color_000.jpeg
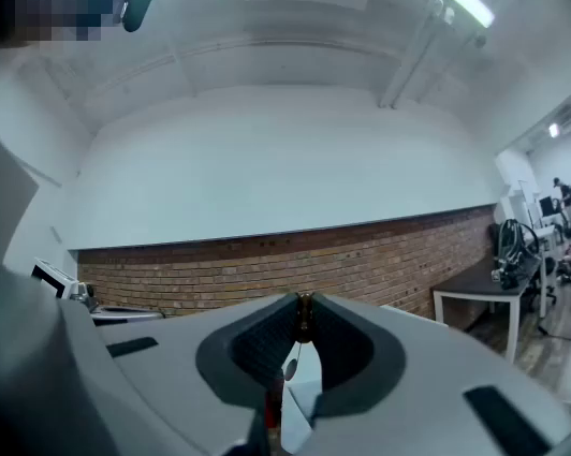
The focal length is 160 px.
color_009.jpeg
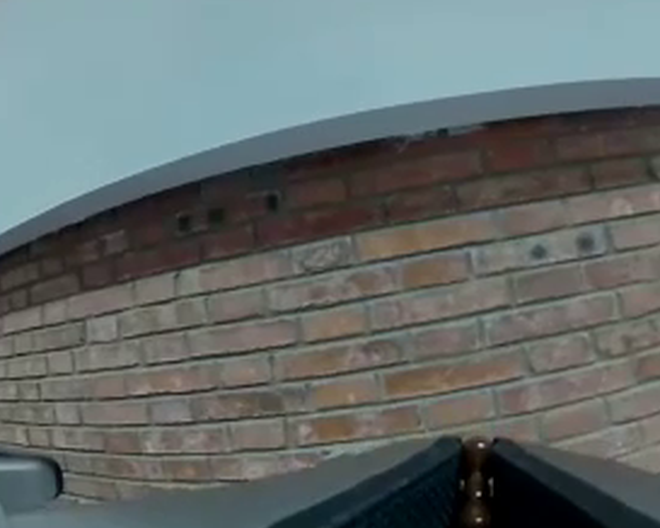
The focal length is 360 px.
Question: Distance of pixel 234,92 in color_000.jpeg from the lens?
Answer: Close to 1.380 m.

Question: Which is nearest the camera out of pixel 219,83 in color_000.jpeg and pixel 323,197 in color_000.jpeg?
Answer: Pixel 323,197 in color_000.jpeg is closest.

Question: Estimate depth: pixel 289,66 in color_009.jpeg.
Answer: 0.551 m or so.

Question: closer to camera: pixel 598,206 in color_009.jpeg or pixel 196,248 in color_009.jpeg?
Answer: Pixel 598,206 in color_009.jpeg is nearer.

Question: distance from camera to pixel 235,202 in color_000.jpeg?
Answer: It's roughly 1.123 m from the lens.

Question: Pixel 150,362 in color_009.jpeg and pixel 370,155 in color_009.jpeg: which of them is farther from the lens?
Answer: Looks like pixel 150,362 in color_009.jpeg.

